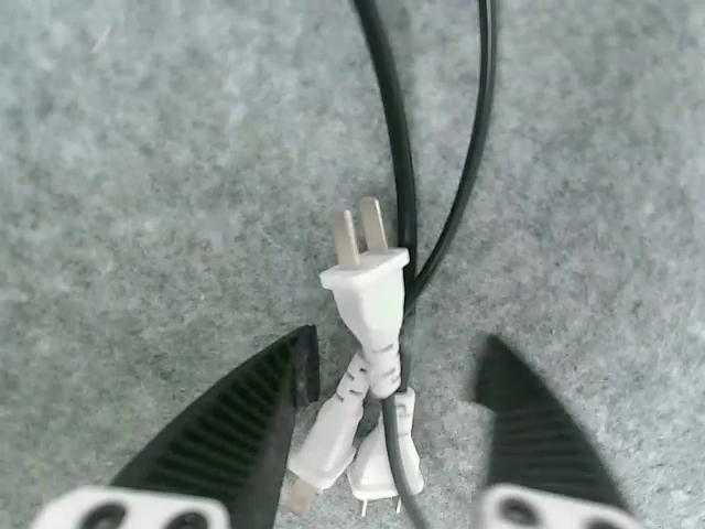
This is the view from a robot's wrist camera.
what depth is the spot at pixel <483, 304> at 0.158 metres
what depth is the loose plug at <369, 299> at 0.121 metres
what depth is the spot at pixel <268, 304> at 0.143 metres
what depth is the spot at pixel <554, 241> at 0.155 metres
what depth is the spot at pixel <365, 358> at 0.134 metres
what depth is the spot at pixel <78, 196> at 0.122 metres
